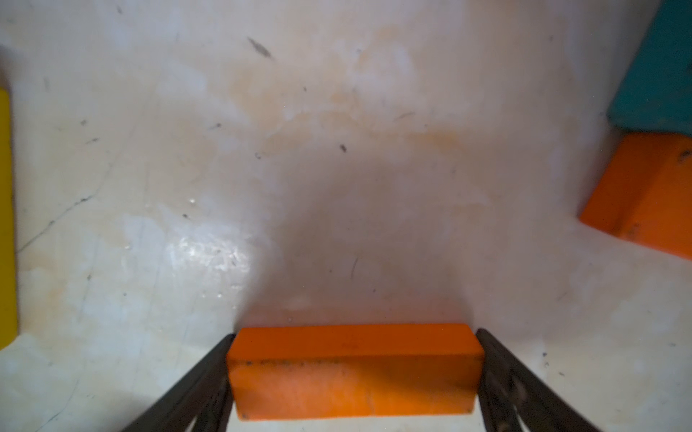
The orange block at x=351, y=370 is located 0.013 meters from the end effector's fingertips.
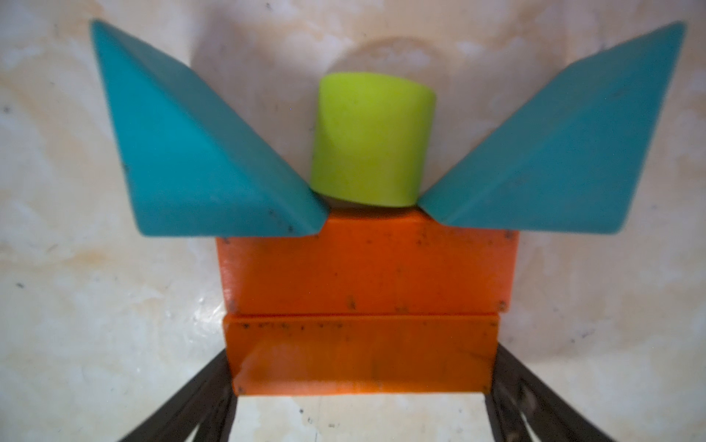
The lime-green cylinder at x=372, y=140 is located 0.076 meters from the end effector's fingertips.
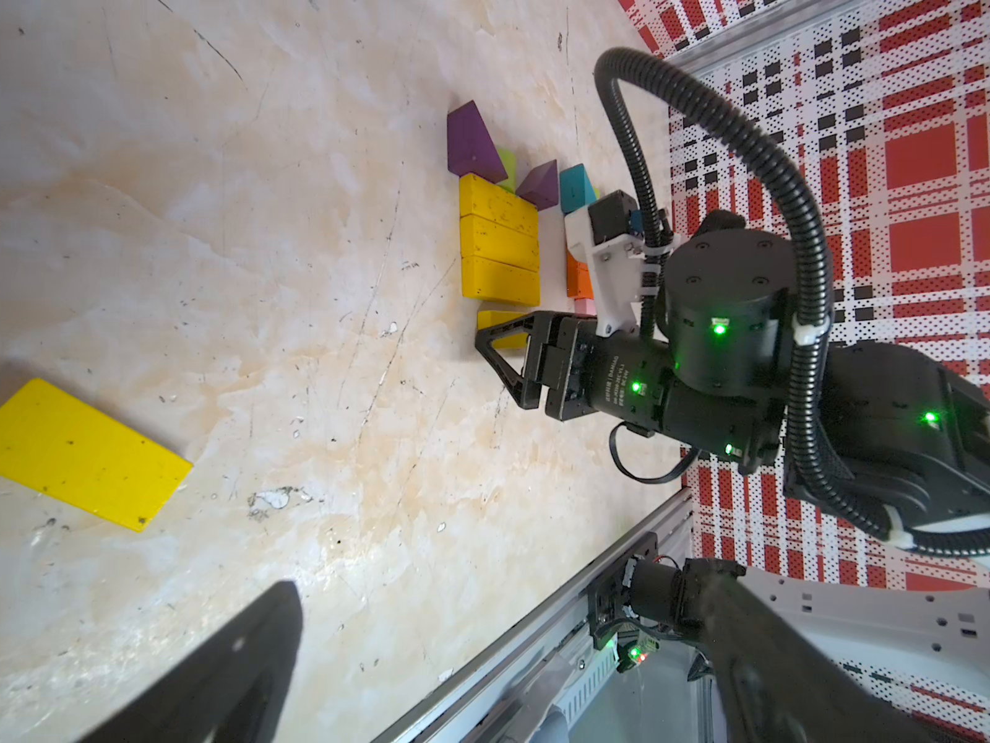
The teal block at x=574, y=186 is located 0.421 meters from the end effector's fingertips.
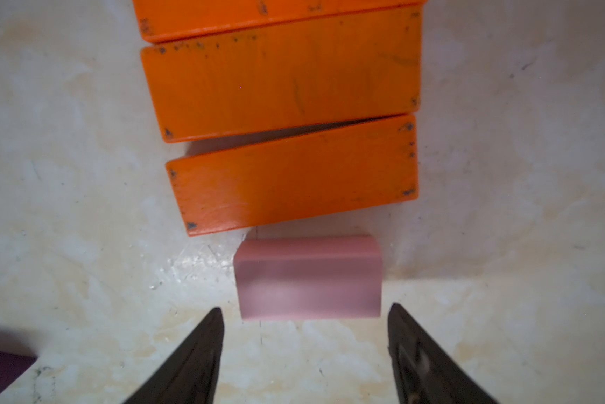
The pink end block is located 0.020 meters from the end effector's fingertips.
